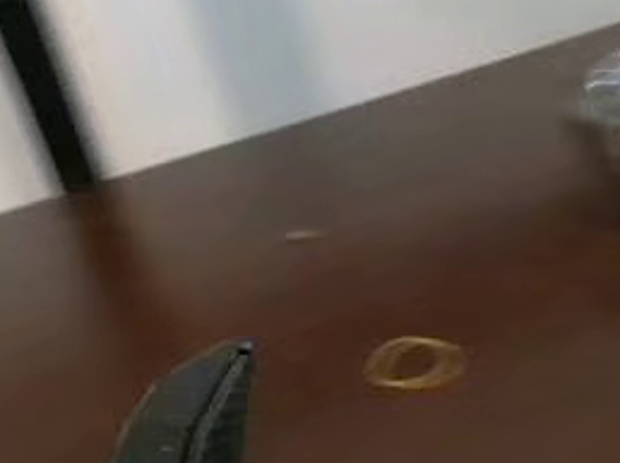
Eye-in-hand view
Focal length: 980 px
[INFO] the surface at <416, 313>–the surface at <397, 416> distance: 80 mm
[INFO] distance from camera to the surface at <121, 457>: 84 mm
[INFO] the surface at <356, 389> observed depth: 391 mm
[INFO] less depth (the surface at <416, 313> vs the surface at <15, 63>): the surface at <416, 313>
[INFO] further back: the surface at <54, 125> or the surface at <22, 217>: the surface at <54, 125>
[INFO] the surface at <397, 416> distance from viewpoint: 365 mm
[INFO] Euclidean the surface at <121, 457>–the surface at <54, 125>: 826 mm
